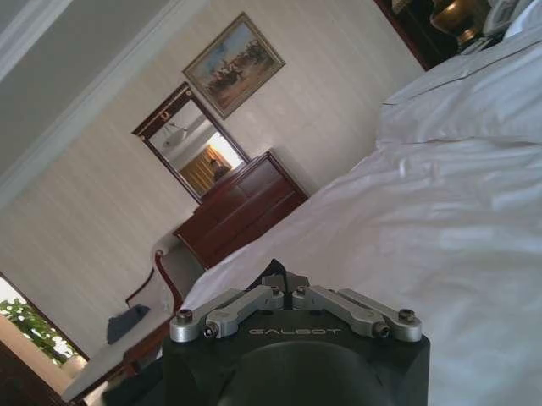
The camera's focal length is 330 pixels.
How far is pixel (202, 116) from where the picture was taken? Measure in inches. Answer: Maybe 125.4 inches.
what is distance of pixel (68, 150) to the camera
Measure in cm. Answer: Somewhere near 336.9 centimeters.
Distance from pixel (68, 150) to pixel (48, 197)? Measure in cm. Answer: Close to 56.0 centimeters.
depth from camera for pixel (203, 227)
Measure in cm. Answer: Approximately 298.7 centimeters.
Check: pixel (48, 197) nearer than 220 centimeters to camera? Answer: nope
